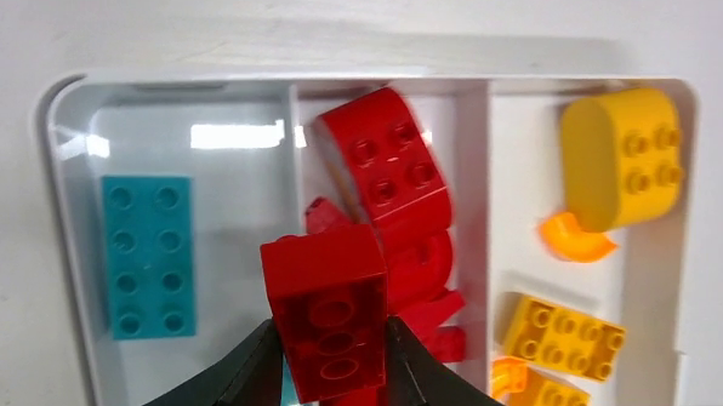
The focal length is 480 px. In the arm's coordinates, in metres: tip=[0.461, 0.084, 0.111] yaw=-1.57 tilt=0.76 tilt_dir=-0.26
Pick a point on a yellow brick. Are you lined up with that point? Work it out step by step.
Yellow brick: pixel (620, 136)
Spot straight below the gripper: (334, 328)
Error right in the picture ≈ 0.129 m
Error up in the picture ≈ 0.065 m
Picture right, in the arm's axes = (cos(yaw), sin(yaw)) = (cos(-1.57), sin(-1.57)) = (0.001, -1.000)
Picture up, in the arm's axes = (-sin(yaw), cos(yaw)) = (1.000, 0.001)
Move = error right · picture right + error up · picture up = 0.129 · (0.001, -1.000) + 0.065 · (1.000, 0.001) = (0.065, -0.129) m
Target = tip + move = (0.461, 0.084) + (0.065, -0.129) = (0.526, -0.045) m
Distance to move = √(0.065² + (-0.129)²) = 0.144 m
Lined up (within 0.02 m)? 0.144 ≥ 0.02, so no
